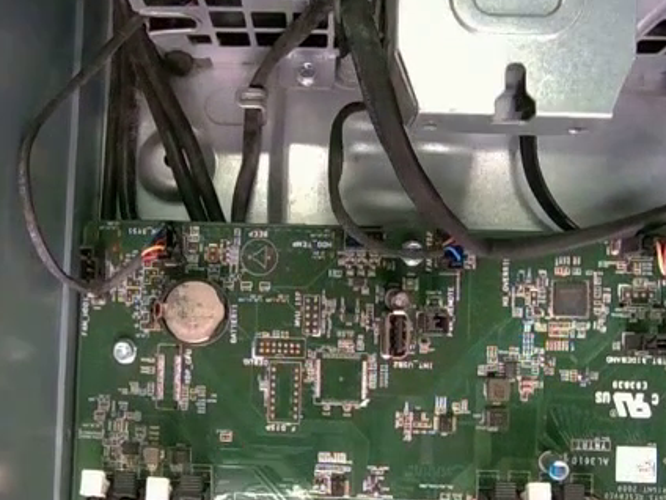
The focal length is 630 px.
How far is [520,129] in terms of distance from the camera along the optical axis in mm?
139

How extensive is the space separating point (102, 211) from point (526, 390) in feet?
0.512

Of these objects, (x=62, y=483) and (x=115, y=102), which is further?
(x=115, y=102)

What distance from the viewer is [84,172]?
207 mm

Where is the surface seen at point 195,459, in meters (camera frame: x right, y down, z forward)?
(-0.045, 0.069, 0.198)

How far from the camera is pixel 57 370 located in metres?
0.193

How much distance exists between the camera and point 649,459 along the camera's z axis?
0.662 ft

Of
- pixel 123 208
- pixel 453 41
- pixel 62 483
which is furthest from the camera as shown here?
pixel 123 208

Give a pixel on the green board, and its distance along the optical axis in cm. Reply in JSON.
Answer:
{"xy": [324, 381], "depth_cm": 20.2}

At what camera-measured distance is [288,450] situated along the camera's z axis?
199mm

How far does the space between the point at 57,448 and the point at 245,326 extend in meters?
0.073

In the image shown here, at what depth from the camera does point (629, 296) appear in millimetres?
209

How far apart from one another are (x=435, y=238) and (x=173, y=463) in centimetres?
11.3

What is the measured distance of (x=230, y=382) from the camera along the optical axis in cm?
20.1

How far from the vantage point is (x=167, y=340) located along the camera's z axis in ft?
0.664

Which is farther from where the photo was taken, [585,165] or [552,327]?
[585,165]

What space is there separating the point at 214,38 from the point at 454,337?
128 millimetres

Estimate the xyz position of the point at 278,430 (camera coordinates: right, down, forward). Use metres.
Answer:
(-0.018, 0.059, 0.200)
